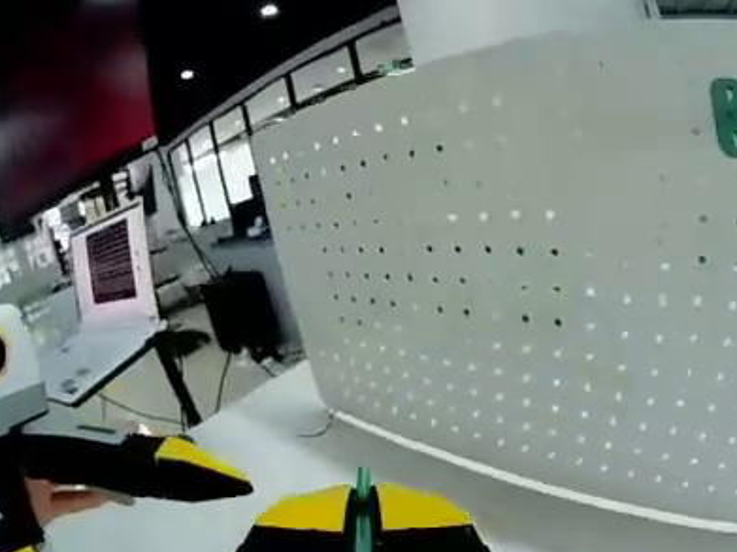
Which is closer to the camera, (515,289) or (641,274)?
(641,274)

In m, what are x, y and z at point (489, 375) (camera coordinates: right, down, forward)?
(0.102, 0.083, 0.319)

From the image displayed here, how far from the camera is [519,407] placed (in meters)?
0.307

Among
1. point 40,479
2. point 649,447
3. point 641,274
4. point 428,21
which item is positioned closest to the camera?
point 40,479

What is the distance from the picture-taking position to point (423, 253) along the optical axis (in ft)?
1.062

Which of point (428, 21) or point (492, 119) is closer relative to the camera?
point (492, 119)

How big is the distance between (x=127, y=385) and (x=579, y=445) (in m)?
2.966

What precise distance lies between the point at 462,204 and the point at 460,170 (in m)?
0.025

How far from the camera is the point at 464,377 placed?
0.338 meters

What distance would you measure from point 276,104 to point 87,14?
4.461 meters

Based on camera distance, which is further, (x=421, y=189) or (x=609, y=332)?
(x=421, y=189)

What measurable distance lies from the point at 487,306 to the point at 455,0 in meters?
2.694

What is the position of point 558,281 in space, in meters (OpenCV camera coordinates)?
(0.130, 0.002, 0.251)

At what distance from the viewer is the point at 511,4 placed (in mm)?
2032

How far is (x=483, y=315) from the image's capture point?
304 mm

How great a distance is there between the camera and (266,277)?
2507 millimetres

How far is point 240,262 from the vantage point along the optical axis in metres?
2.670

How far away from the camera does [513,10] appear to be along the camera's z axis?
6.771ft

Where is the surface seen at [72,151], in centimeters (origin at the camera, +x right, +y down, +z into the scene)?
(-51.4, -22.8, 53.3)

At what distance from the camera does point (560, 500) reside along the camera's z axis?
0.294 m

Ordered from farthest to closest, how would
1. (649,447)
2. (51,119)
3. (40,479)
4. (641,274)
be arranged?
1. (51,119)
2. (649,447)
3. (641,274)
4. (40,479)

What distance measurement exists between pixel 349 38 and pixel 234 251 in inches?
99.14

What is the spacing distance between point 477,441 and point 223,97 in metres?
5.387
